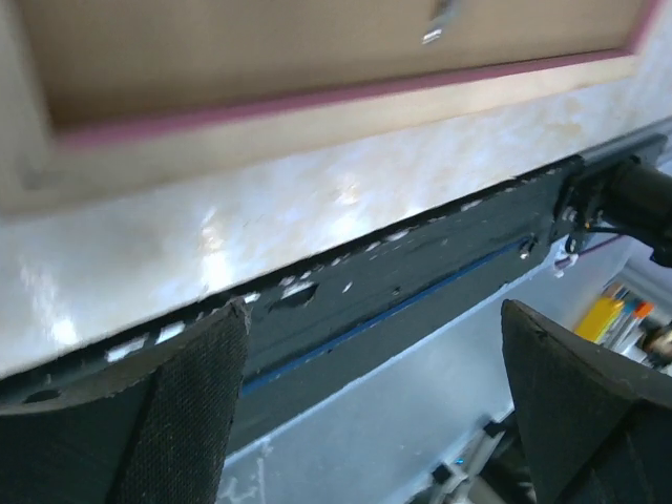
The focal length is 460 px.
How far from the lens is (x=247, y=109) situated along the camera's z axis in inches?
5.44

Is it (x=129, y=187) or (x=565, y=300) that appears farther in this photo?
(x=565, y=300)

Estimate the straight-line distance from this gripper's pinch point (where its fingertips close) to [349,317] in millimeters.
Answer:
121

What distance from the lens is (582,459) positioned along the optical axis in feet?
0.286

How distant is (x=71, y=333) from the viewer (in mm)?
161

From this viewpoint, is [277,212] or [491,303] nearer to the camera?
[277,212]

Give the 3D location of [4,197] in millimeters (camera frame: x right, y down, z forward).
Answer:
(-78, -13, 113)

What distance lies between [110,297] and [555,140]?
287 mm

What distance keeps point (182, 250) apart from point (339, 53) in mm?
89

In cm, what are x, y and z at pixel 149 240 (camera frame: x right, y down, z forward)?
(-6.2, -0.4, 15.8)

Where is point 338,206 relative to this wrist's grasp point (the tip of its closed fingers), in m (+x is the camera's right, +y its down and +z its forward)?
(-0.012, -0.040, 0.058)

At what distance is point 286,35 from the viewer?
14.1cm

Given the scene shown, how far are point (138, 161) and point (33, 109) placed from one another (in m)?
0.024

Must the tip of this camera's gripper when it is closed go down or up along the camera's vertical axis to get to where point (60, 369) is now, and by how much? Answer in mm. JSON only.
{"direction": "down", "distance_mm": 21}

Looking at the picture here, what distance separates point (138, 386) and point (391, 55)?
140 mm

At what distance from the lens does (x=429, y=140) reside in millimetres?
217

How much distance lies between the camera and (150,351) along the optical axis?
4.07 inches

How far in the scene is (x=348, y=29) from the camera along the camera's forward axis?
15.3cm

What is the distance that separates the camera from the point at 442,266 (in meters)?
0.305

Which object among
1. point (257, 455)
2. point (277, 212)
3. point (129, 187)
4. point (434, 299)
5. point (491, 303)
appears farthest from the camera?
point (491, 303)

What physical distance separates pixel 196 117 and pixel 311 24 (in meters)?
0.048

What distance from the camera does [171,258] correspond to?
16.8 centimetres

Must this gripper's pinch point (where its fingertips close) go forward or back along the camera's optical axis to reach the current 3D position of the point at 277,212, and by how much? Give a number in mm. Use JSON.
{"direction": "forward", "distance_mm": 37}

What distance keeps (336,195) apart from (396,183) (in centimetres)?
3.7

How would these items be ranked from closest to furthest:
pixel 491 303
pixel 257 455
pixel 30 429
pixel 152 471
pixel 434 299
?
pixel 30 429
pixel 152 471
pixel 257 455
pixel 434 299
pixel 491 303

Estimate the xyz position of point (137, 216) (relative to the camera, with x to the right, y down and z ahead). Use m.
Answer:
(-0.063, -0.011, 0.149)

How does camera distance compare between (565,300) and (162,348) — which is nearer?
(162,348)
